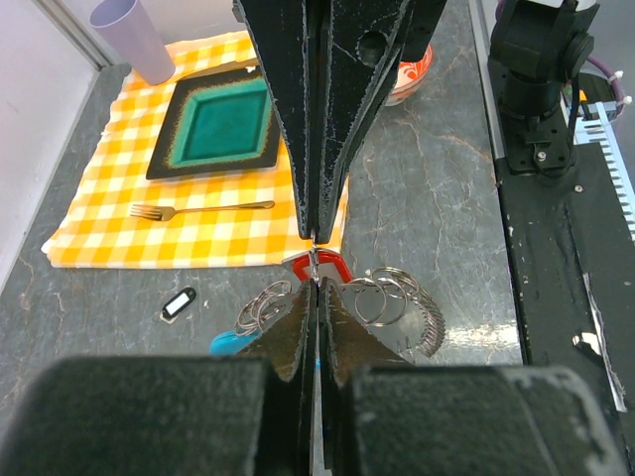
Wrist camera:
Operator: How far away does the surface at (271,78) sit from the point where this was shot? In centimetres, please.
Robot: approximately 11.4 centimetres
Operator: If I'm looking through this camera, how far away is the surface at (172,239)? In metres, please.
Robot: approximately 0.529 metres
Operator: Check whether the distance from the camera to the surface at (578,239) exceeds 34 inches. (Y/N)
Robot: N
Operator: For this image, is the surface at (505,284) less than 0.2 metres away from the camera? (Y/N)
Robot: N
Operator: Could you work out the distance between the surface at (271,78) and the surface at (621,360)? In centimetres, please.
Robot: approximately 39.5 centimetres
